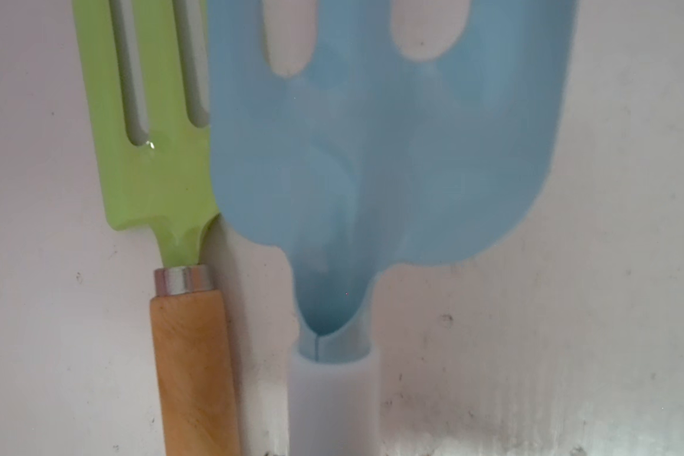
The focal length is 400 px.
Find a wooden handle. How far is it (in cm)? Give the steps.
Position in the image: (189, 317)
Endpoints: (164, 434), (237, 425)
Size in the image = √((237 − 164)² + (434 − 425)²) = 74 px
Physical size ≈ 2.2 cm
Depth = focal length × physical size / size in the image = 400 × 2.2 / 74 = 11.9 cm
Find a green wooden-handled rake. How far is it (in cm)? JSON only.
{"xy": [153, 174], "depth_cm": 13.4}
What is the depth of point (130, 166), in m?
0.14
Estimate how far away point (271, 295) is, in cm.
12.9
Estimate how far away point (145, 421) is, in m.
0.16
